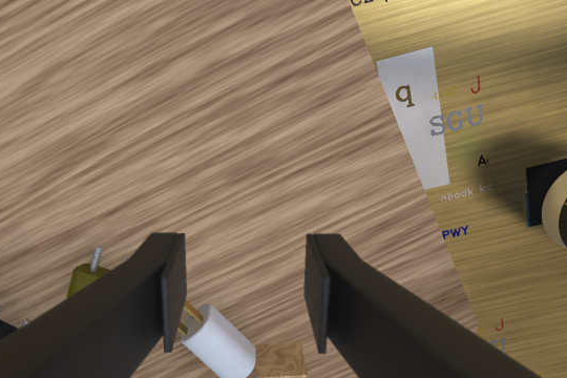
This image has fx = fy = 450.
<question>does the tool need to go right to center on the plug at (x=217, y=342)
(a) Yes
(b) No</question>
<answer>(b) No</answer>
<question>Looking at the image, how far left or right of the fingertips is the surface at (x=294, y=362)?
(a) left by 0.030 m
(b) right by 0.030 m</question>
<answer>(b) right by 0.030 m</answer>
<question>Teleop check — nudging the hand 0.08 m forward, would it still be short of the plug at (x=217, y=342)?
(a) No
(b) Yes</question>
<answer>(b) Yes</answer>
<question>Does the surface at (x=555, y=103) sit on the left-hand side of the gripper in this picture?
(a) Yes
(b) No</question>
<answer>(b) No</answer>
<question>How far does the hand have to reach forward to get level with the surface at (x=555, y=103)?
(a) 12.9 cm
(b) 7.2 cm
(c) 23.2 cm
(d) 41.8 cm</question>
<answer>(a) 12.9 cm</answer>
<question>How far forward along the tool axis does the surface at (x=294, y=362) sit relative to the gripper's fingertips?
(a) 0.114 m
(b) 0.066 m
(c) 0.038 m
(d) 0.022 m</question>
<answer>(a) 0.114 m</answer>
